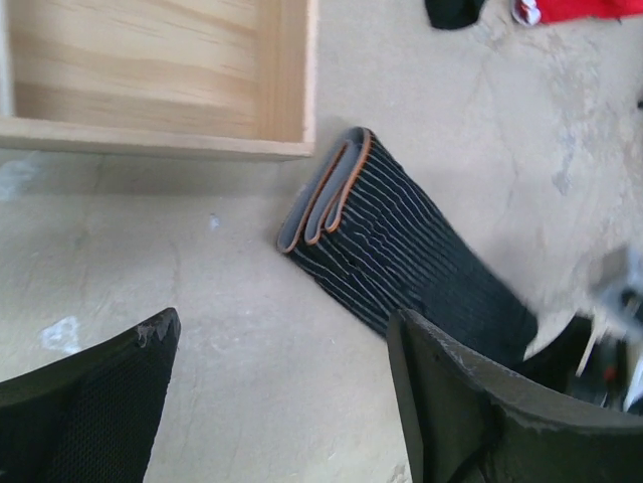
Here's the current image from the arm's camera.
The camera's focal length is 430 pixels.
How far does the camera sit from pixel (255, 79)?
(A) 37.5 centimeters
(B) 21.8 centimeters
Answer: B
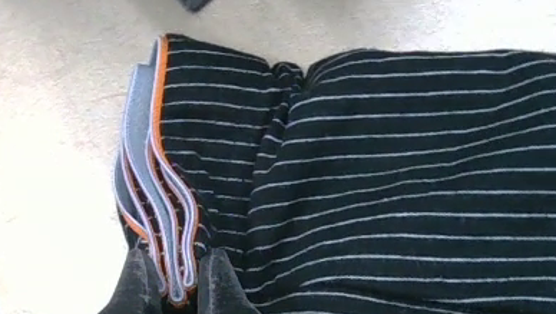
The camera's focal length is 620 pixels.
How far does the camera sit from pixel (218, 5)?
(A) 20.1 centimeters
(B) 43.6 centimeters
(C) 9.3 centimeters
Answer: A
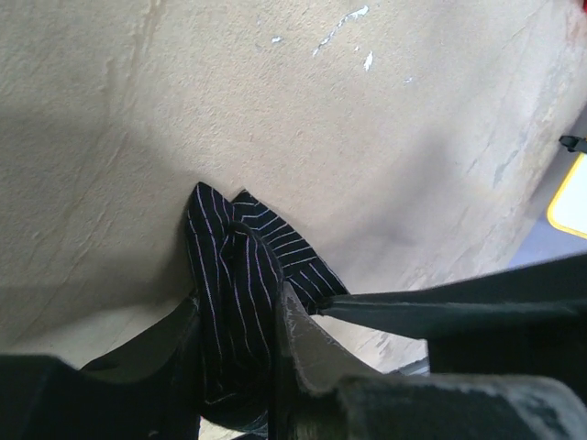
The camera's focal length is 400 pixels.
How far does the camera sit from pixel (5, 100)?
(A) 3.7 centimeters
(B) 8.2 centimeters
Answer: B
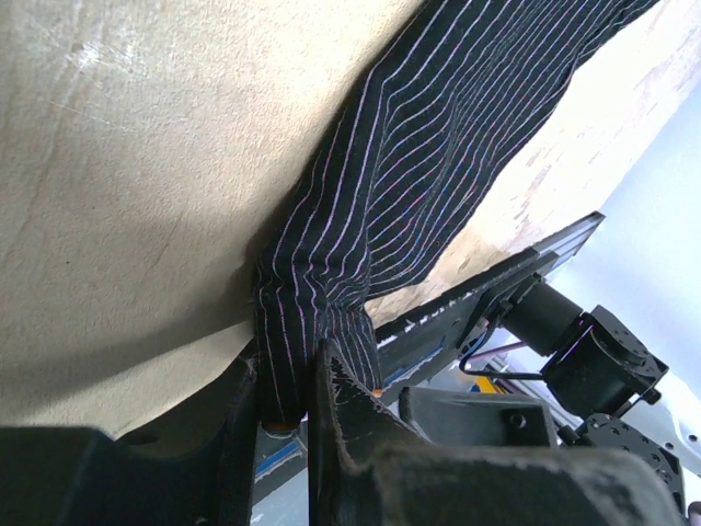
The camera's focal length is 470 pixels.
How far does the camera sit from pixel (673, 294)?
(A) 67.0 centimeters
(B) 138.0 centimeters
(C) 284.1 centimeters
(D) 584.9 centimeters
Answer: A
